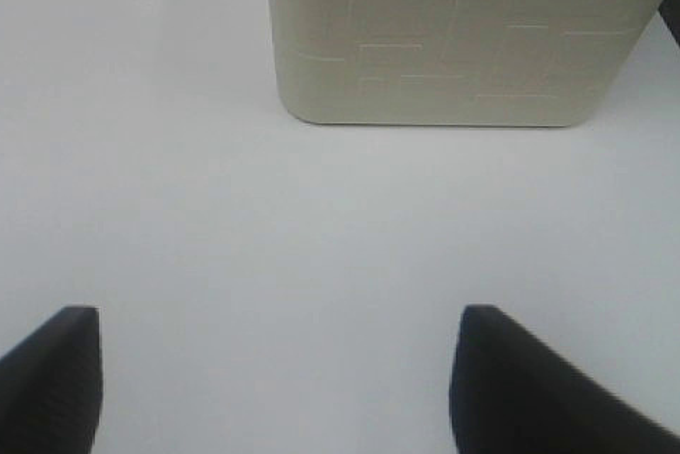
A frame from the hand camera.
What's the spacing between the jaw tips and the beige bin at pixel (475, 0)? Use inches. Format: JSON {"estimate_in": 11.9}
